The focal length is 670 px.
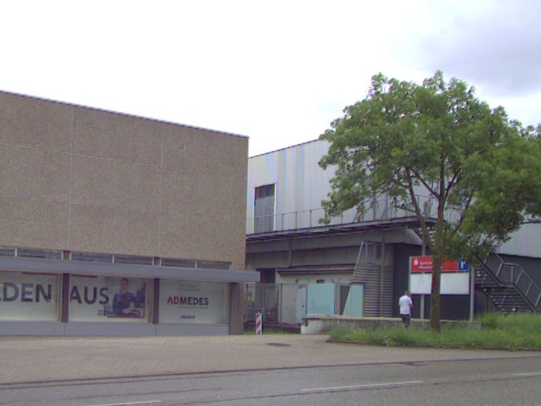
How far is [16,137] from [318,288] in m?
18.3

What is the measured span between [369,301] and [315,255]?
6.72 m

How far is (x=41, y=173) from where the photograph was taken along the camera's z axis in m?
29.2

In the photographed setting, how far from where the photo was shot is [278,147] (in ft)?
159

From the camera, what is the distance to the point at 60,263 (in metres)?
27.5

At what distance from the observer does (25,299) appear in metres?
28.9

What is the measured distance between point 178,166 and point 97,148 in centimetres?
453

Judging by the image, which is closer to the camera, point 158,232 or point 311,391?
point 311,391

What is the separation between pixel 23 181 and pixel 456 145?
17479mm

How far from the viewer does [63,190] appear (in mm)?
29849

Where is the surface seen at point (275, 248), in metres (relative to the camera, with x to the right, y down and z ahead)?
(0.29, 3.03, 47.97)

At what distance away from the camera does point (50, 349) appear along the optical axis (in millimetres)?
15227

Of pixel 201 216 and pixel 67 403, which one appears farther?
pixel 201 216

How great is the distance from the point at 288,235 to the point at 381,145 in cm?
2233

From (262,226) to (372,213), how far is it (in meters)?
11.7

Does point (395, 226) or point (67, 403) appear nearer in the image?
point (67, 403)

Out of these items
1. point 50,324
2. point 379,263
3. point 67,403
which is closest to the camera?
point 67,403

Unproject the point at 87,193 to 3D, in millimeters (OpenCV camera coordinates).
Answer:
(-8466, -532, 30691)

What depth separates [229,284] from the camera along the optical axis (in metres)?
35.6

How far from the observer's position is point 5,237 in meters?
27.8

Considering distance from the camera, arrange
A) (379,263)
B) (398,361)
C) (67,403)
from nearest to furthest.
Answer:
(67,403) < (398,361) < (379,263)

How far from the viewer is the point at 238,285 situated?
3607 cm

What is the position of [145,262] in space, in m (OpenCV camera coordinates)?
(-5.68, 2.54, 30.38)
